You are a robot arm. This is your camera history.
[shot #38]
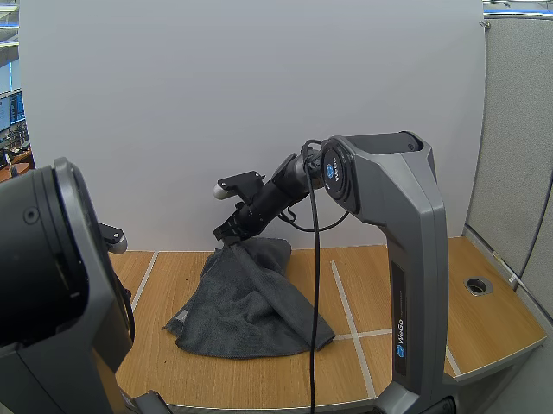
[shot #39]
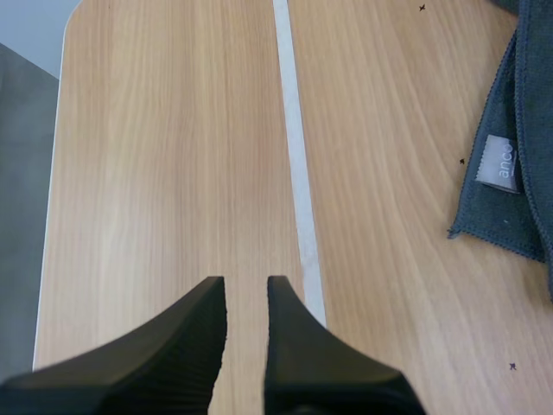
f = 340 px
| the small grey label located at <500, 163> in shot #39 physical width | 2 centimetres. |
